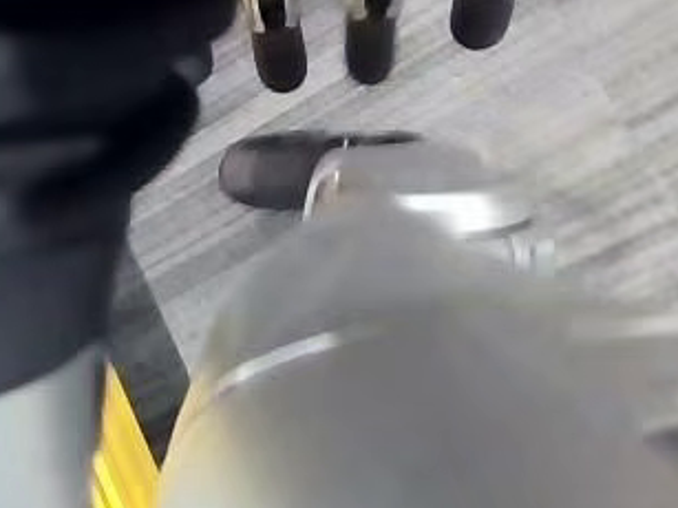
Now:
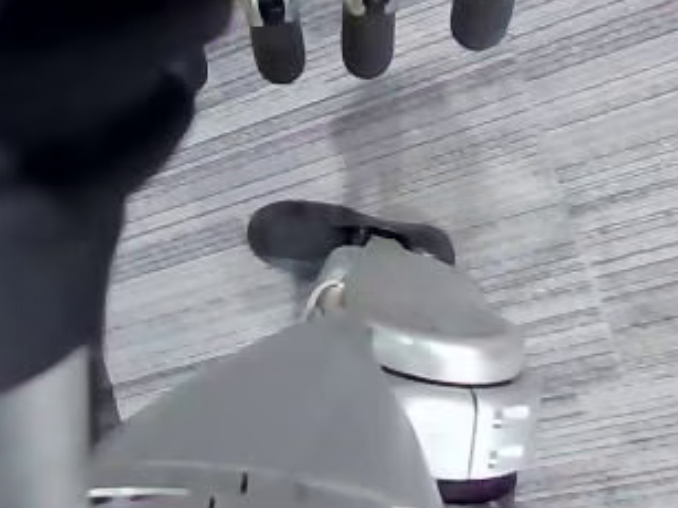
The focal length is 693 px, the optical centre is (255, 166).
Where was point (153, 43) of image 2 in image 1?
on the gripper
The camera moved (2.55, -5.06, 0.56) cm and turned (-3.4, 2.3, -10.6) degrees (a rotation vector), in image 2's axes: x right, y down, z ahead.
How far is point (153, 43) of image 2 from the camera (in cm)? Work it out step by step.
In image 1: it moves with the camera, so can't triangulate
Depth by eye ≈ 6.5 cm
